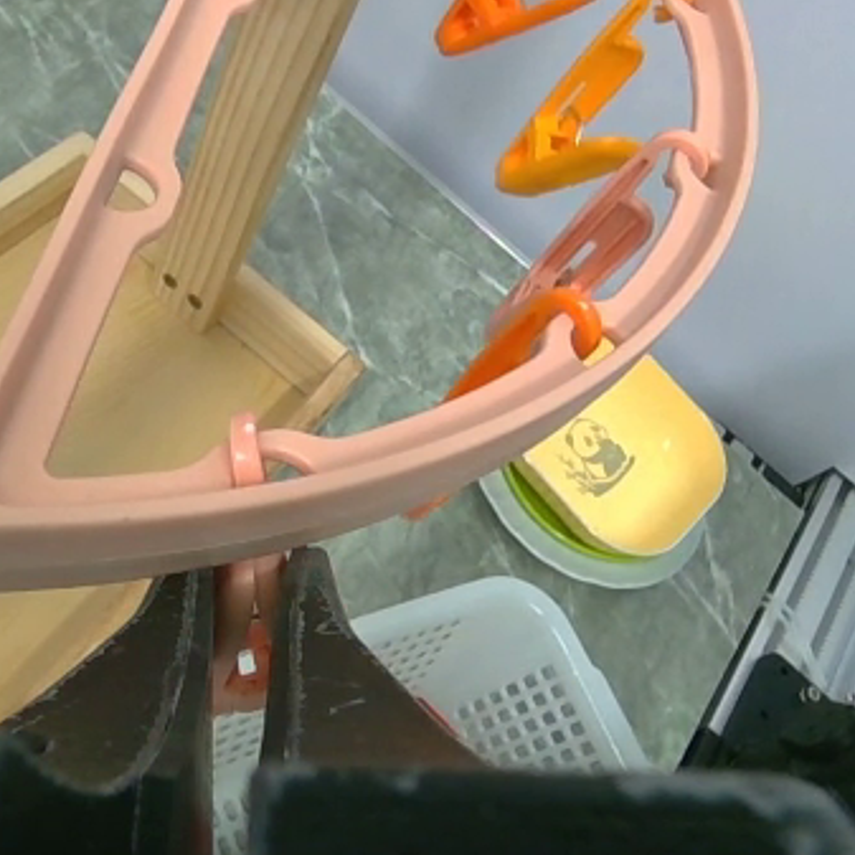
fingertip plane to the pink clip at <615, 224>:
9.1 centimetres
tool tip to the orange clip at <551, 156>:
16.5 centimetres
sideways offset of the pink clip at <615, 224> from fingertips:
right by 7.1 centimetres
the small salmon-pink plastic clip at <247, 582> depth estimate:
12.7 centimetres
